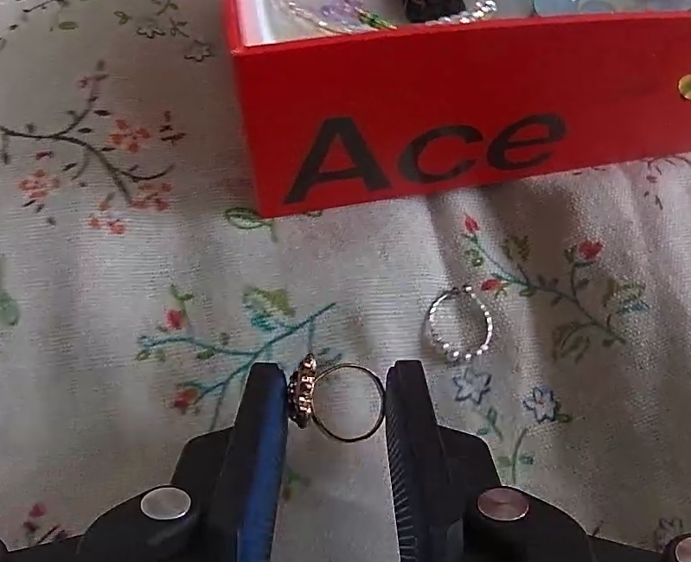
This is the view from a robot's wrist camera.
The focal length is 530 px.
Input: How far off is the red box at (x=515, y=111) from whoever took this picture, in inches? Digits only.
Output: 5.5
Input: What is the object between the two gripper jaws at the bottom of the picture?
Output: It is a ring with a decorated top.
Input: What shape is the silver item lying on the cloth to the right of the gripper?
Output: It is a round, open loop.
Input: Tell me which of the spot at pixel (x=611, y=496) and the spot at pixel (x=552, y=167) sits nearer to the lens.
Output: spot at pixel (x=611, y=496)
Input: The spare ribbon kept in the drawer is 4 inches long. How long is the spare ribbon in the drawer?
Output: 4 inches
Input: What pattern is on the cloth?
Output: Flowers and leafy branches
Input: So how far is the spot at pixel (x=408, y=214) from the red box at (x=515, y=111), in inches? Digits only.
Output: 1.6
